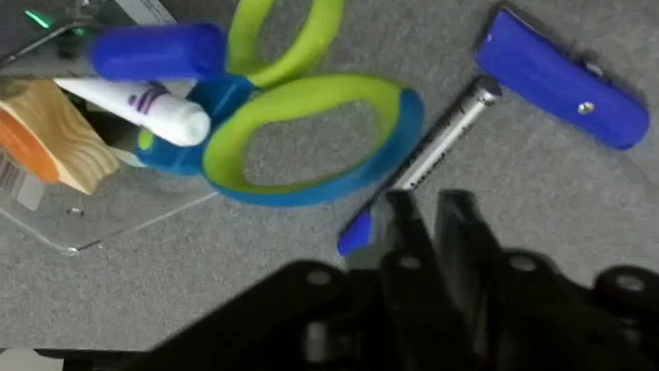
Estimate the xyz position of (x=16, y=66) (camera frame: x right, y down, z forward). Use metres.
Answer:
(-0.116, -0.044, 0.234)

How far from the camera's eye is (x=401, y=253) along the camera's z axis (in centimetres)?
13.1

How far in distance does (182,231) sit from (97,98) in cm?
21.9

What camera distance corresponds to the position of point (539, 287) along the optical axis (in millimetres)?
121

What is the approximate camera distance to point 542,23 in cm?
31.6

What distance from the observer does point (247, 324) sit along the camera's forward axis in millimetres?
106

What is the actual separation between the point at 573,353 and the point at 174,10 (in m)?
0.25

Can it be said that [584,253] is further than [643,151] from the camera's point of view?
Yes

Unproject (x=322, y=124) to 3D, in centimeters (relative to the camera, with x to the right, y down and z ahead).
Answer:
(-0.4, -3.5, 36.5)

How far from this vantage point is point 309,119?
362 millimetres

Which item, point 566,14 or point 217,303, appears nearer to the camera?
point 566,14

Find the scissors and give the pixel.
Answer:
[274,101]

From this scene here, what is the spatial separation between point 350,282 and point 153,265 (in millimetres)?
373

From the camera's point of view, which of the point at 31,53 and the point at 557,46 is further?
the point at 557,46

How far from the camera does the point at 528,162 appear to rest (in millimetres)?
406

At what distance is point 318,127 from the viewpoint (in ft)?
1.21

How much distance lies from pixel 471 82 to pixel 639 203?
0.18 m

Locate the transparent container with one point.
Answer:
(116,208)

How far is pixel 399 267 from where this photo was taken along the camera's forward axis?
126mm

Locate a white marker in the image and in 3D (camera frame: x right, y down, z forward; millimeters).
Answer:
(133,108), at (-68, -27, 220)
